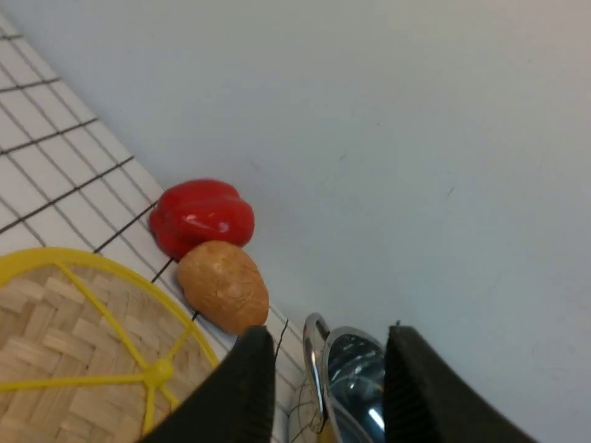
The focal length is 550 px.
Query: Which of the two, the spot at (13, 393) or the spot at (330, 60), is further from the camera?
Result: spot at (330, 60)
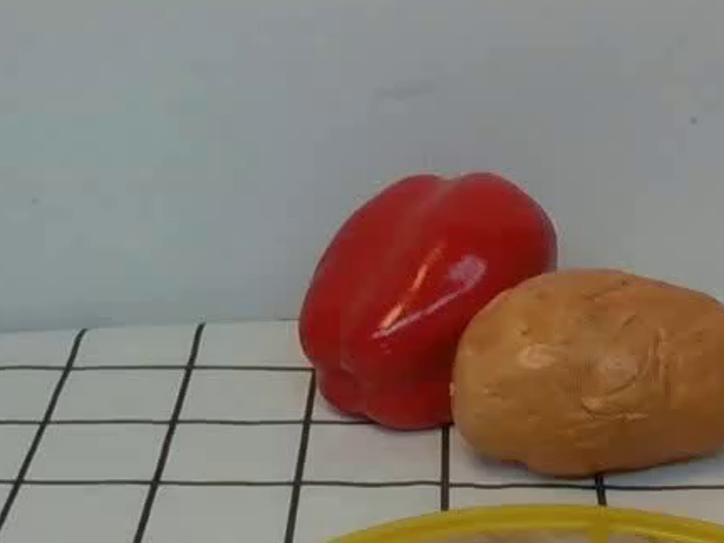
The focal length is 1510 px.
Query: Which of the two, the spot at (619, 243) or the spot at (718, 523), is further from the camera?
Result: spot at (619, 243)
